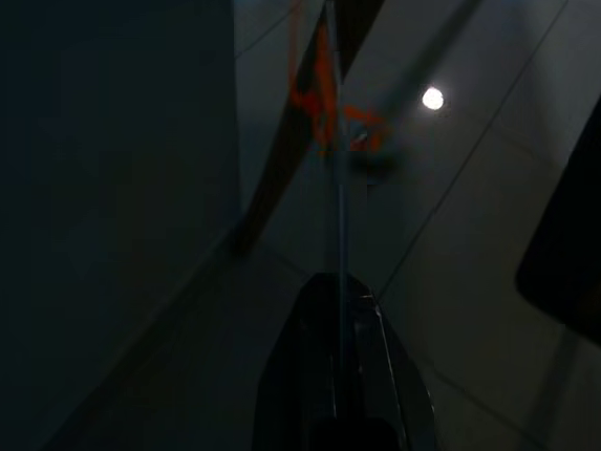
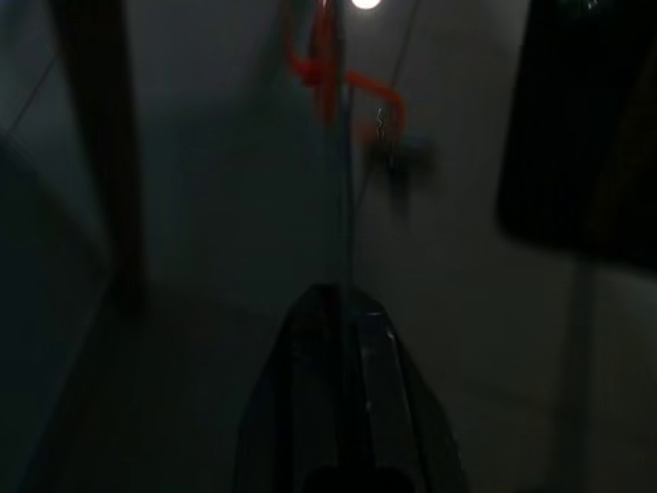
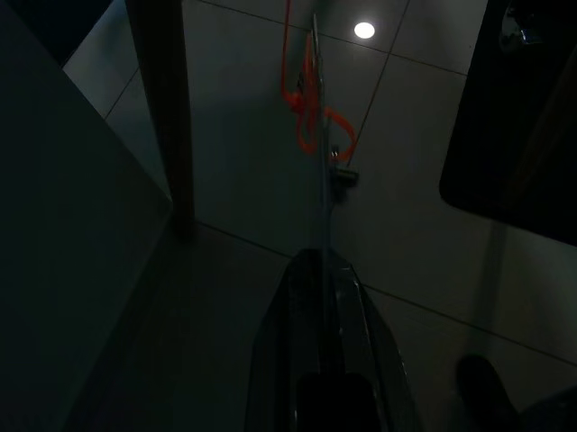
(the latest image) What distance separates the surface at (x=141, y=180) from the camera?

Somewhere near 59.0 cm.

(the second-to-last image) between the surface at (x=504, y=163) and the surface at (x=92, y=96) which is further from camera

The surface at (x=504, y=163).

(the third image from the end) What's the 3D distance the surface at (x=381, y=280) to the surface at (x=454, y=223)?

About 20.3 cm.

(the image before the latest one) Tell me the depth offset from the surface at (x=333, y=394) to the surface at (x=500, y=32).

Something like 84.4 cm.

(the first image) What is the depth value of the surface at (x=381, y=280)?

79.7 cm.

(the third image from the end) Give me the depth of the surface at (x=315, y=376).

7.1 cm from the camera.

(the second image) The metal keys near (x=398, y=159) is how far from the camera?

That's 83.6 cm.

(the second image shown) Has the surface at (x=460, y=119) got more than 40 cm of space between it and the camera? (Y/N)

Y

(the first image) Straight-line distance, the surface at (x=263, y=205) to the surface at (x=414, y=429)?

About 64.5 cm apart.

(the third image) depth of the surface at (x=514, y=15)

Roughly 90.2 cm.

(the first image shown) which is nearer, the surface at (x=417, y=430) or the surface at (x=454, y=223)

The surface at (x=417, y=430) is closer.

